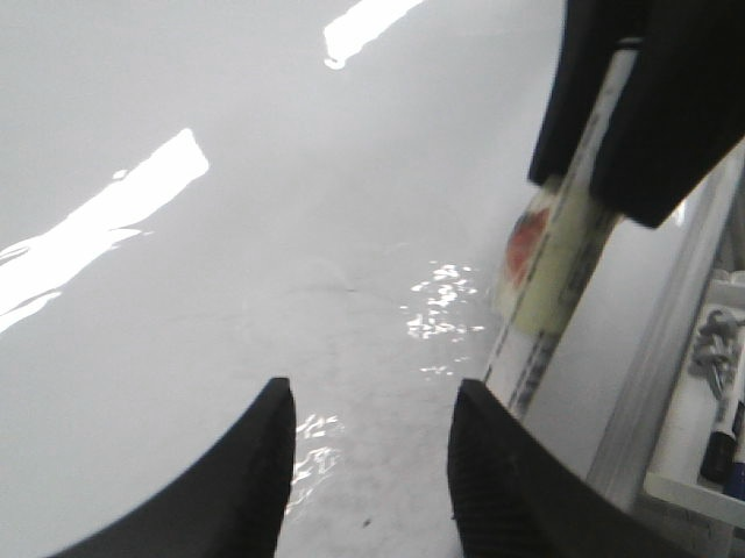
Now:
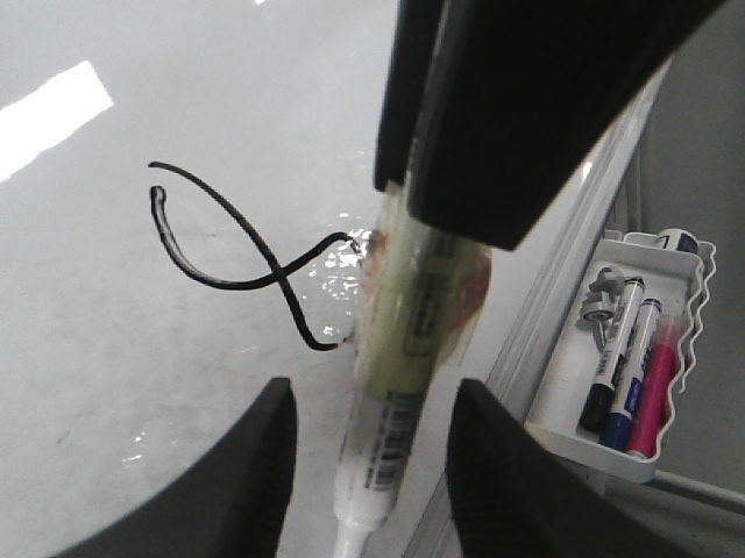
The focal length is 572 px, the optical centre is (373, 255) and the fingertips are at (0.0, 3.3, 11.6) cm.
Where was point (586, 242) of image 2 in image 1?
[694, 286]
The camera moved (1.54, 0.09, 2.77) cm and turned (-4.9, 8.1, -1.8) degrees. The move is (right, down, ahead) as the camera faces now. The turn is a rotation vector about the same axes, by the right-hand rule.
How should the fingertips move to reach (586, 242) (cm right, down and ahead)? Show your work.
In image 1: (694, 286)
Lens distortion: small, but the shift is too small to rely on once the turn is undone
Estimated depth: about 30.2 cm
Right of the camera = (x - centre x) * depth / focal length = (586 - 373) * 30.2 / 572 = 11.2 cm
Down from the camera = (y - centre y) * depth / focal length = (242 - 255) * 30.2 / 572 = -0.7 cm
Offset = (right, down, depth) - fingertips = (11.2, -0.7, 30.2) - (0.0, 3.3, 11.6) = (11.2, -4.0, 18.6) cm
Between the fingers? no
